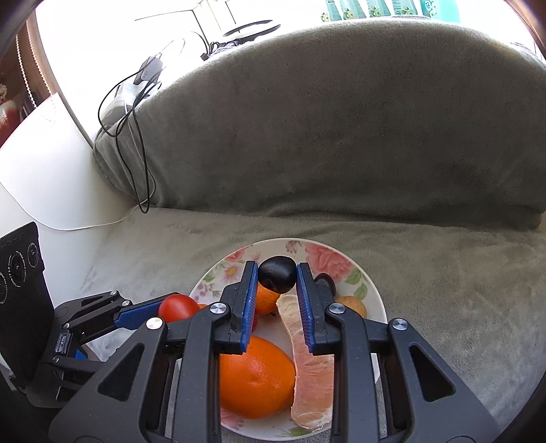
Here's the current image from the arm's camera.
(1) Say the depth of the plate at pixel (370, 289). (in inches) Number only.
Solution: 5.5
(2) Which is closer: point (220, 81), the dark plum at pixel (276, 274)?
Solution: dark plum at pixel (276, 274)
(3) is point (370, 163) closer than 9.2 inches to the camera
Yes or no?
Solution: Yes
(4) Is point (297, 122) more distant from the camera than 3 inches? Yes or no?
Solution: Yes
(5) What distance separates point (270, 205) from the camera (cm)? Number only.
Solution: 28.4
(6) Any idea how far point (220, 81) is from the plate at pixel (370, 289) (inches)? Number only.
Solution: 8.7
